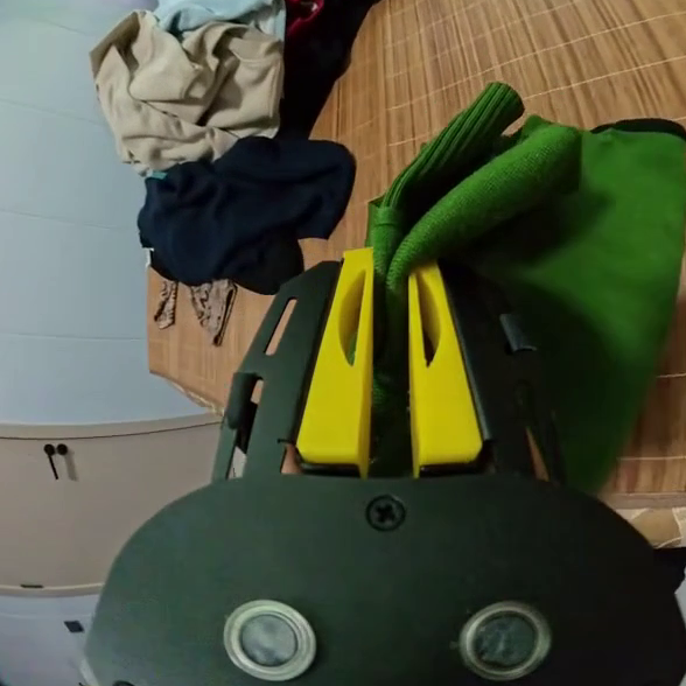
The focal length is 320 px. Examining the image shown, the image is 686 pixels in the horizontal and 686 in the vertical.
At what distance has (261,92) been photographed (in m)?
0.395

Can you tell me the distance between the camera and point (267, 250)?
49.1 centimetres

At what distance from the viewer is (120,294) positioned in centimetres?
146.1

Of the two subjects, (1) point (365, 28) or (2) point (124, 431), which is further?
(2) point (124, 431)

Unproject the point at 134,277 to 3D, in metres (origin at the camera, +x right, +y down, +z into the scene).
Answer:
(-1.089, -0.280, 1.497)

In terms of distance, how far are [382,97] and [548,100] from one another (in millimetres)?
235

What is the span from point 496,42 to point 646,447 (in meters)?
0.440

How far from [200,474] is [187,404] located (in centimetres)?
44.3

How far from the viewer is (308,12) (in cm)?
33.3

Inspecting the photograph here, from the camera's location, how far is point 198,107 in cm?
43.3

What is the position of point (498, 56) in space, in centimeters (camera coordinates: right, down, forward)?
(16.4, -30.6, 23.1)

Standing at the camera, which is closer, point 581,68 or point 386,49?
point 581,68

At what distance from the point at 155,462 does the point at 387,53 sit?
6.689 ft

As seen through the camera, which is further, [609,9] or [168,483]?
[168,483]

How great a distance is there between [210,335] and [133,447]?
1334mm

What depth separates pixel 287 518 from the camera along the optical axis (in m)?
0.054

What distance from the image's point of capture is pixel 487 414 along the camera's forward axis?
2.65 inches

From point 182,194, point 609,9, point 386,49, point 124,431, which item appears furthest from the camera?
point 124,431

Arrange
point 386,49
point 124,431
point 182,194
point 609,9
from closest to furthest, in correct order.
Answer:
point 609,9
point 386,49
point 182,194
point 124,431

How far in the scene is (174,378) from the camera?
0.939 metres

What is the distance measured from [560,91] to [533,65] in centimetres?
4.7

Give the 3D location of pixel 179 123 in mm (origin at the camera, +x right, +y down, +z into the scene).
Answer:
(-315, -368, 459)

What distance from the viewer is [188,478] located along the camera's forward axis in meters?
1.790
